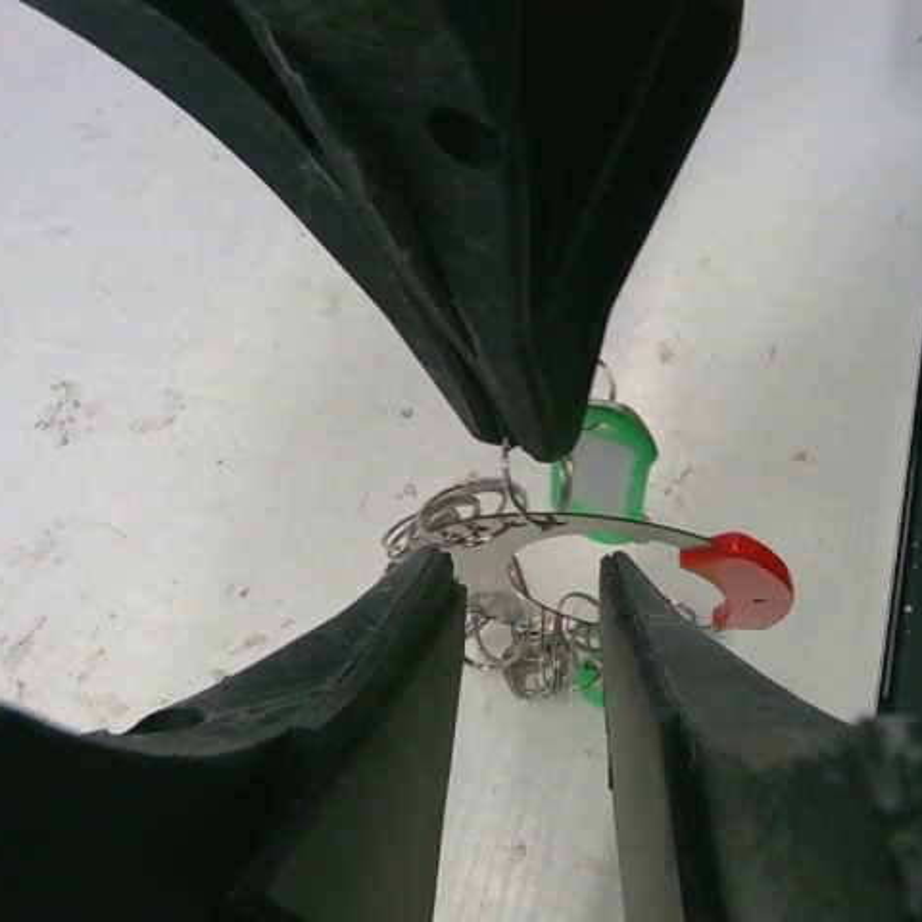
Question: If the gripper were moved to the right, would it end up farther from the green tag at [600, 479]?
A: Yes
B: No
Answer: B

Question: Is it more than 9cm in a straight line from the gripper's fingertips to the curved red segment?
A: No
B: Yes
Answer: A

